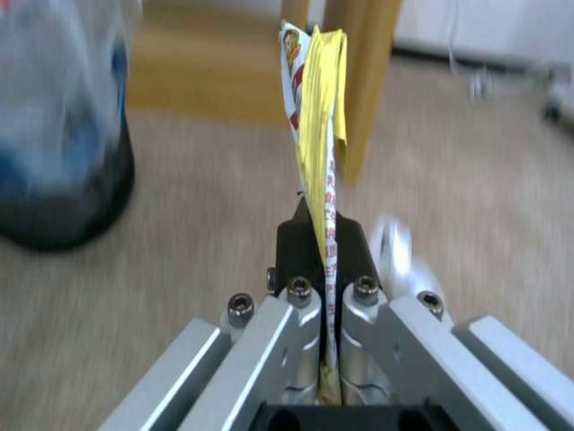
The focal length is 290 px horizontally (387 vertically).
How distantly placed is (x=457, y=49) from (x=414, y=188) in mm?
843

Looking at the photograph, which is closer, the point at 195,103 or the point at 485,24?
the point at 195,103

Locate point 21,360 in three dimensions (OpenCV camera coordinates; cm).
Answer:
(-28.3, 11.6, 30.3)

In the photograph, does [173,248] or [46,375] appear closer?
[46,375]

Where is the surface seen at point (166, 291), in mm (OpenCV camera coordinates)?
(-159, 76, 375)

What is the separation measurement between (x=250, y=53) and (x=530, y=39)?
120.1cm

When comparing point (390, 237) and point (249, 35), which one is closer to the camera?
point (390, 237)

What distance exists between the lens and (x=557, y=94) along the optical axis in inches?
35.75

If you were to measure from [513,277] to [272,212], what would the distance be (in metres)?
0.41

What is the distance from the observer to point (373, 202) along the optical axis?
54.6 centimetres

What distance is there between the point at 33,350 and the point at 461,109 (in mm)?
1071

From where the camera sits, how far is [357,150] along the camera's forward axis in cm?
53.9

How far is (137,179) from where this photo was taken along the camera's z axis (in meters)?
0.50

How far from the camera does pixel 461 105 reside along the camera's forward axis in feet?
3.03

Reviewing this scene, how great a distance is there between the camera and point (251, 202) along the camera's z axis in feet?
1.65

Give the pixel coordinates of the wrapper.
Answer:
[320, 120]

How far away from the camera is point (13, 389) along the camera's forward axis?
0.939 ft

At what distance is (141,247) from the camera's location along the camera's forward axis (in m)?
0.41
